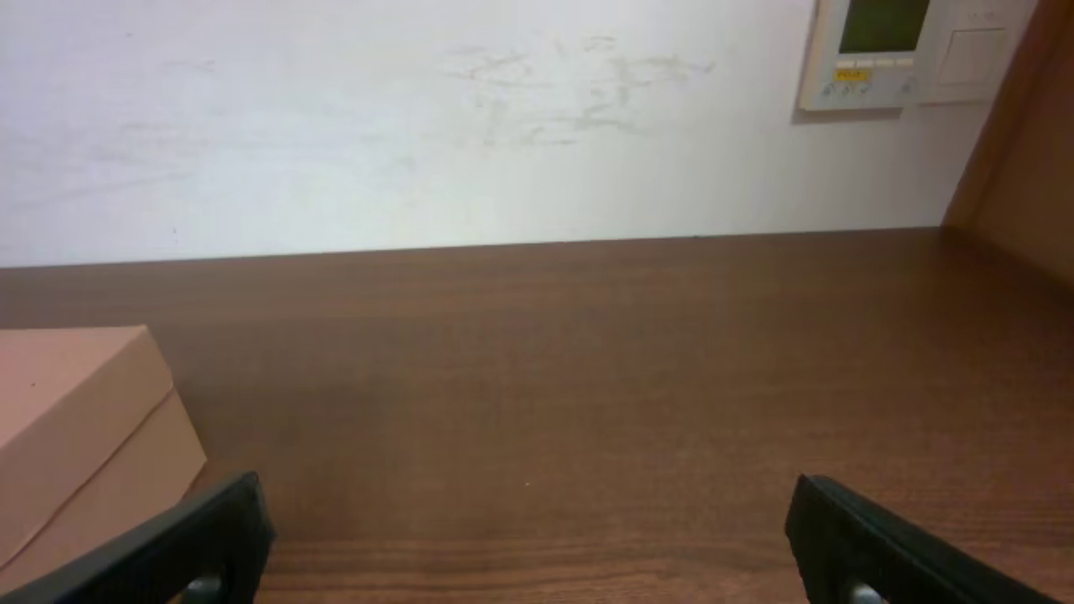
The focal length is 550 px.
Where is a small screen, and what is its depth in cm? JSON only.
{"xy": [888, 42], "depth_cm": 54.0}
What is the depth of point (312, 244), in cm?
61.8
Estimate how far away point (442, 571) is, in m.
0.27
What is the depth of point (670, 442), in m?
0.34
